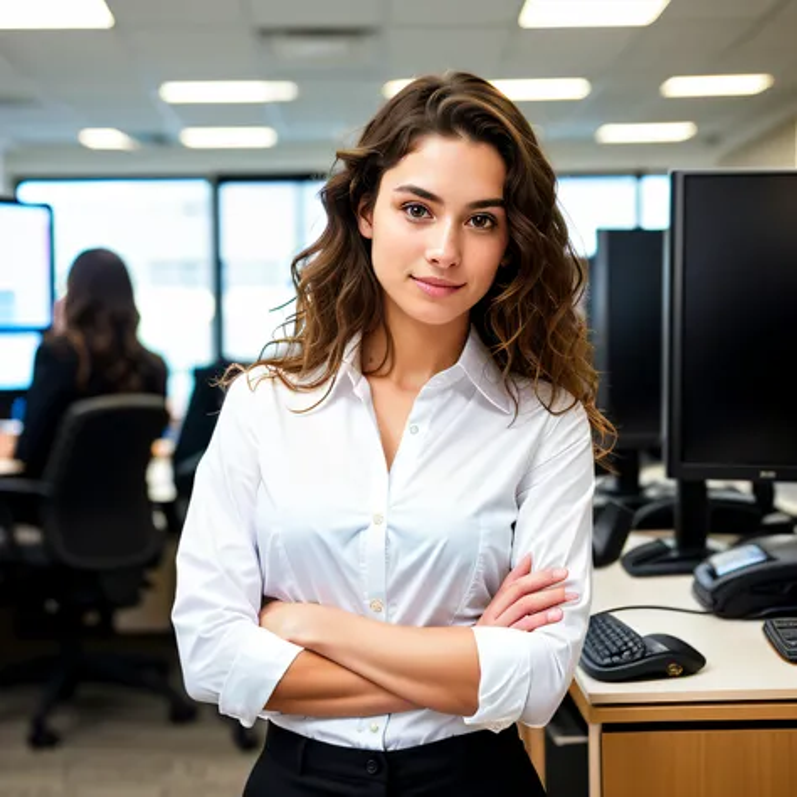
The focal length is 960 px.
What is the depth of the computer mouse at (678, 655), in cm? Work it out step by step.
Opposite edges: (650, 657), (704, 657)
Real span ≈ 6.7 cm
Span in pixels = 704 − 650 = 54 px
Distance = focal length × real span ÷ span in pixels = 960 × 6.7 ÷ 54 = 119.1 cm
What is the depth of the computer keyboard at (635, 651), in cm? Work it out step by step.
Opposite edges: (588, 626), (703, 667)
Real span ≈ 15.0 cm
Span in pixels = √((703 − 588)² + (667 − 626)²) = 122 px
Distance = focal length × real span ÷ span in pixels = 960 × 15.0 ÷ 122 = 118.0 cm
